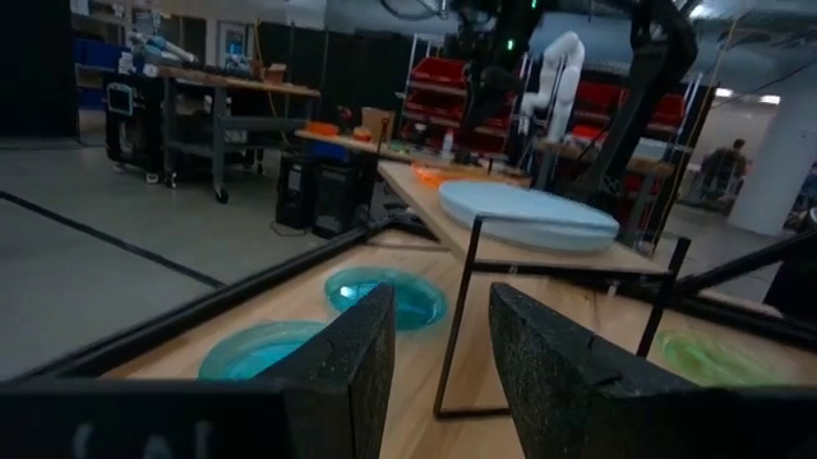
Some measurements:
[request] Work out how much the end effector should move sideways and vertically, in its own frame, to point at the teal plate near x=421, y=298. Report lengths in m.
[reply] right: 0.002; down: 0.212
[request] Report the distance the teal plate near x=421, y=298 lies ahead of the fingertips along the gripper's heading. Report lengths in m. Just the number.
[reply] 0.388
